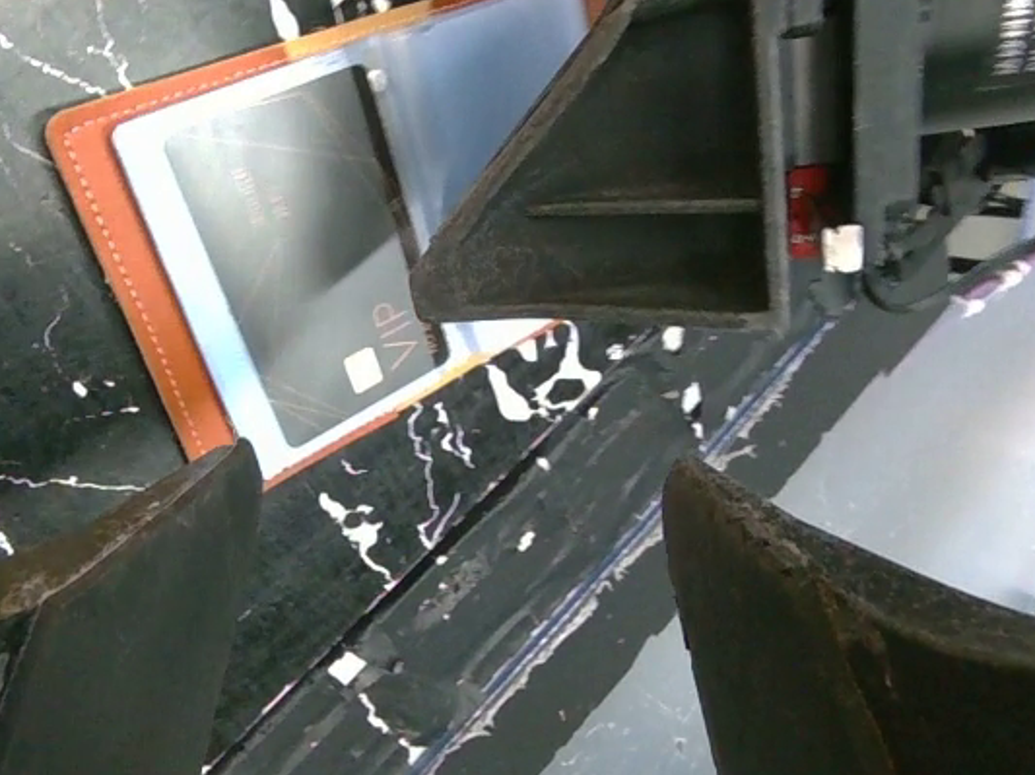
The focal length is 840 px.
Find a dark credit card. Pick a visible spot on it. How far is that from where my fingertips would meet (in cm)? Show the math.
Where the fingertips would meet: at (453, 460), depth ~ 14.9 cm
Dark credit card: at (284, 171), depth ~ 19.9 cm
Ahead = object depth - fingertip depth = 19.9 - 14.9 = 5.0 cm
Right of the fingertips ~ -4.1 cm
Down from the fingertips ~ -6.2 cm
Straight-line distance = sqrt(ahead**2 + right**2 + down**2) = sqrt(5.0**2 + (-4.1)**2 + (-6.2)**2) = 9.0 cm
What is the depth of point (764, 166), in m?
0.145
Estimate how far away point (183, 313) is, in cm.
19.6
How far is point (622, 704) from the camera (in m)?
0.357
